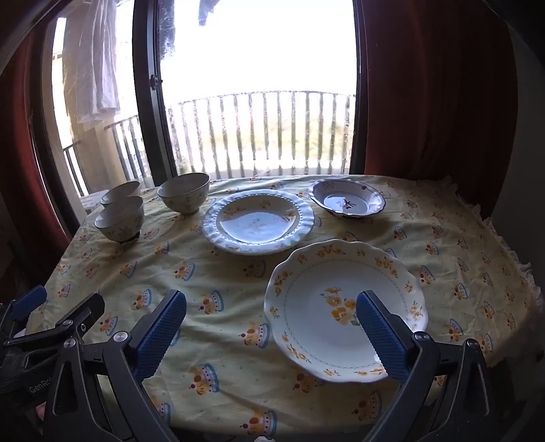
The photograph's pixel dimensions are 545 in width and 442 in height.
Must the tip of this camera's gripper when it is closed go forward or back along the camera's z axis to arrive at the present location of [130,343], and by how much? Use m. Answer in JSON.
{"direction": "back", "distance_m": 0.068}

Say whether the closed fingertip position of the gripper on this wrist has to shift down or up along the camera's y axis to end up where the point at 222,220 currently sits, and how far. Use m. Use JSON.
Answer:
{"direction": "up", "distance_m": 0.062}

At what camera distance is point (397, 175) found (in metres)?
0.59

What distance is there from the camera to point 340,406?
0.514 ft

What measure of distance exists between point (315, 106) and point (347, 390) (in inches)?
30.83

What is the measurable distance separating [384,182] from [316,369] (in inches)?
22.60

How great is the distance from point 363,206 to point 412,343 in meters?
0.43

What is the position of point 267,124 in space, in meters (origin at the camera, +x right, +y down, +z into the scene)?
(-0.011, -0.389, 0.682)

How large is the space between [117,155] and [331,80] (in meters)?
2.60

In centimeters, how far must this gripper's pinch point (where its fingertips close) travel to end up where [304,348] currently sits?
12.2

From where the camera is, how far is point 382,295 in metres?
0.26

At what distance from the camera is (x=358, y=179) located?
575 millimetres

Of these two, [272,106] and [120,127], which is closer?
[272,106]

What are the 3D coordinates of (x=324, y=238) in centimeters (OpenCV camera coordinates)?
(9.8, 1.0, 37.3)

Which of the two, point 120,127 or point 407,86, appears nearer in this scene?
point 407,86

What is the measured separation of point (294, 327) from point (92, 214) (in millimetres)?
637

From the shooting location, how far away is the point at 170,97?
1.934 ft

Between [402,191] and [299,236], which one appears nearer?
[299,236]

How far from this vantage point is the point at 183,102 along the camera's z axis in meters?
0.61

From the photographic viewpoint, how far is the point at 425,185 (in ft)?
1.78

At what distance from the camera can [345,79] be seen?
56.3 centimetres

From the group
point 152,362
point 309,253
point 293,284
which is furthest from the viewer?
point 309,253

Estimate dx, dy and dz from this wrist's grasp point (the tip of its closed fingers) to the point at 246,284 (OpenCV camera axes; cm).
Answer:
(-3.6, 3.8, 17.0)

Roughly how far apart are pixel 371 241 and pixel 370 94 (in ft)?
1.50

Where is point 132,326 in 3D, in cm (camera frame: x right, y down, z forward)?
(-20.0, 13.4, 23.3)

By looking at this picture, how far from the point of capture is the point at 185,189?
0.48m

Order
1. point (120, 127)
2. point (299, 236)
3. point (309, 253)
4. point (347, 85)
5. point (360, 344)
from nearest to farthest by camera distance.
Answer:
point (360, 344), point (309, 253), point (299, 236), point (347, 85), point (120, 127)
